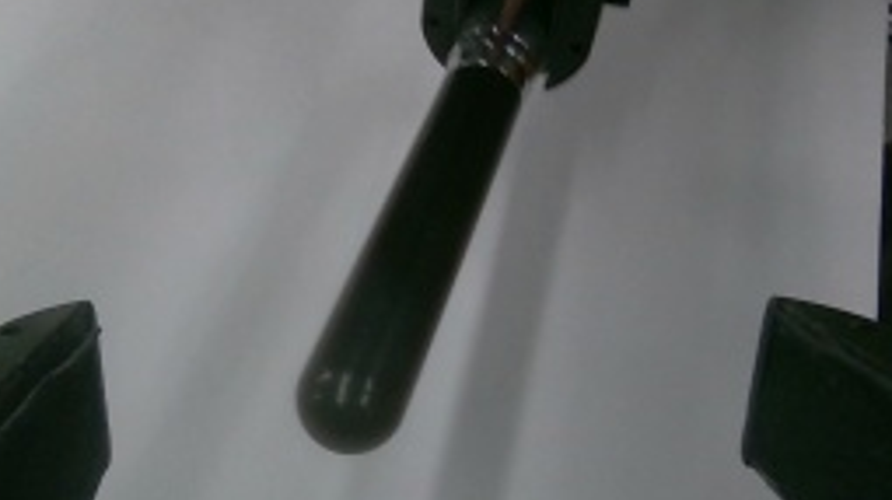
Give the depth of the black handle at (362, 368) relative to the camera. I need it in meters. Looks like 0.106 m.
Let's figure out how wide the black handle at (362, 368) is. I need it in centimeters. I'd estimate 1.4 cm.
